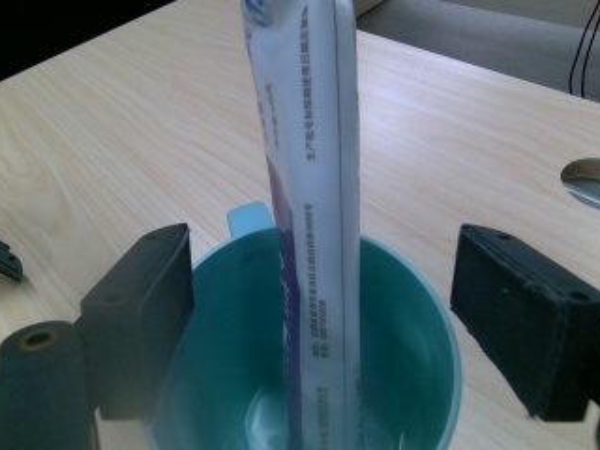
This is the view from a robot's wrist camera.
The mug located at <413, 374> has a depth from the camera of six inches.
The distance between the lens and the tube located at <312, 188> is four inches.
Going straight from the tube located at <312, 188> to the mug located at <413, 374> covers three inches.
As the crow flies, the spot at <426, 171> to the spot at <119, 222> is nine inches.
